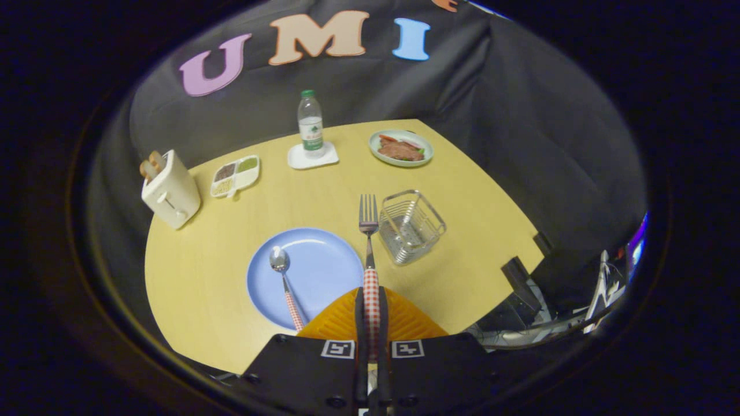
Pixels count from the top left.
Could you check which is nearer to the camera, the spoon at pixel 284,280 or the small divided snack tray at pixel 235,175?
the spoon
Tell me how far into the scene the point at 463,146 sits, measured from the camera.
about 98.1 centimeters
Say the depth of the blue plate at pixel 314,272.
about 30.8 centimeters
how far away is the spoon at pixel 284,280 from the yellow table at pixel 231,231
about 19.7 centimeters
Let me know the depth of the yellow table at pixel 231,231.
about 34.1 centimeters
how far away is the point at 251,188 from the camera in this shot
about 42.2 centimeters
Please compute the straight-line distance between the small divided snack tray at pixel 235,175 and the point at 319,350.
about 55.2 centimeters
